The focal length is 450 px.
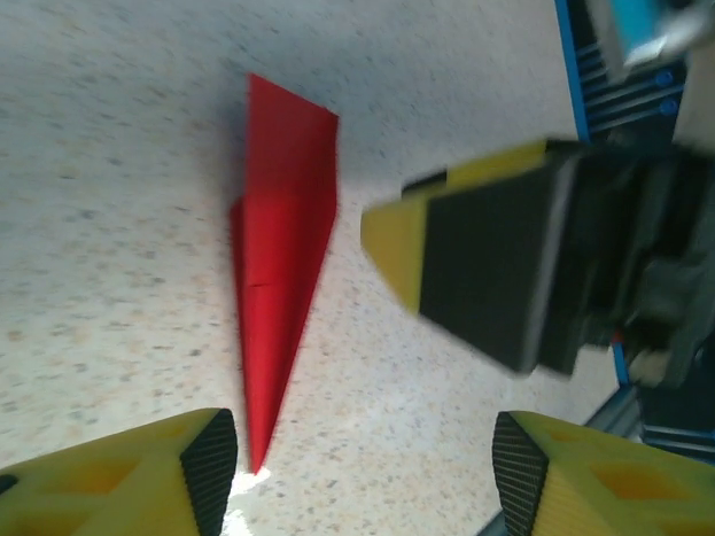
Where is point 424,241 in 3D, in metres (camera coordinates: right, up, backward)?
(0.019, 0.007, -0.126)

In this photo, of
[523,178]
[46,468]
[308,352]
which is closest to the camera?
[46,468]

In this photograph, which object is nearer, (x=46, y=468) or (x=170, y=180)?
(x=46, y=468)

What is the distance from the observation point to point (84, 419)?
17.2 centimetres

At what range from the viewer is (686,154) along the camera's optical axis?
11.0 cm

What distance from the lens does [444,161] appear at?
36.1 centimetres

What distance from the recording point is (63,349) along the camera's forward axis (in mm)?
170

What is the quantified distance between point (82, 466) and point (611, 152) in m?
0.12

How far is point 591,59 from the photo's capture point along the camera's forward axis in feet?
2.05

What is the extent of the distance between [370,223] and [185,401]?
0.399 feet

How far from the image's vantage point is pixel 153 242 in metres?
0.20

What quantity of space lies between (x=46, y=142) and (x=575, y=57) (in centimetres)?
67.7

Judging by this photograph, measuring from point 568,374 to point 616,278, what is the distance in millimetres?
30

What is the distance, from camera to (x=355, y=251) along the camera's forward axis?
28.1 centimetres

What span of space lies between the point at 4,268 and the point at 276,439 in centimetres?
14.1

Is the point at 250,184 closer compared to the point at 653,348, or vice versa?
the point at 653,348

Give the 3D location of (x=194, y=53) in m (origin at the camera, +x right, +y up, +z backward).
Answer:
(-0.081, 0.107, -0.221)

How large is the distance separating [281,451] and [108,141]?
0.17 meters

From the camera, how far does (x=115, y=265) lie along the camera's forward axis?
0.19 meters

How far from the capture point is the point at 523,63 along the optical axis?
0.49 metres

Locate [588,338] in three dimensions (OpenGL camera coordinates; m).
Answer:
(0.075, -0.023, -0.144)

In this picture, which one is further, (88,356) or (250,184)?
(250,184)

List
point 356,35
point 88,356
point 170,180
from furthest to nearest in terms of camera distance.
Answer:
1. point 356,35
2. point 170,180
3. point 88,356
